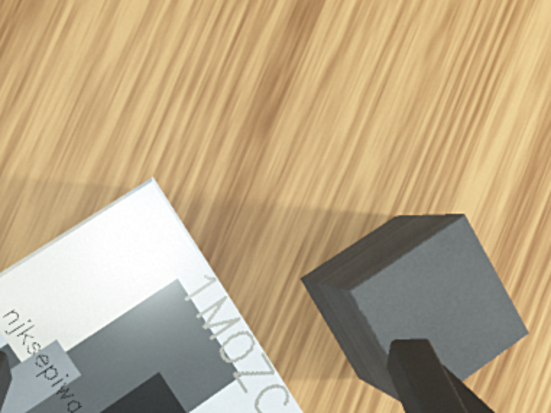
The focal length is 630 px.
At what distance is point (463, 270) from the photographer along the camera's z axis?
152 mm

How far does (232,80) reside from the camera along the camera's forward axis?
172 mm

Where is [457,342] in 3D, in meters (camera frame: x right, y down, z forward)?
(0.043, 0.032, 0.152)

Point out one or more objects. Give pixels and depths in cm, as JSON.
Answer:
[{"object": "box", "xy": [126, 370], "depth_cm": 12.2}, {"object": "cube", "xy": [415, 296], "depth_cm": 14.9}]

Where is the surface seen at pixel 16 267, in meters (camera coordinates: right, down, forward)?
(-0.050, 0.012, 0.116)

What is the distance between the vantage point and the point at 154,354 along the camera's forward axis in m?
0.124

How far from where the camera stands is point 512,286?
19.6cm

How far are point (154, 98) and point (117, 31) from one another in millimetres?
20

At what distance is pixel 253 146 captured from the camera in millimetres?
174

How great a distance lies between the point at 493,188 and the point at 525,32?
4.8cm

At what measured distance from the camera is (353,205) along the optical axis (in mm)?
182

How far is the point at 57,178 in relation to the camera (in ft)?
0.518

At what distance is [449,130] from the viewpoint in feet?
0.627
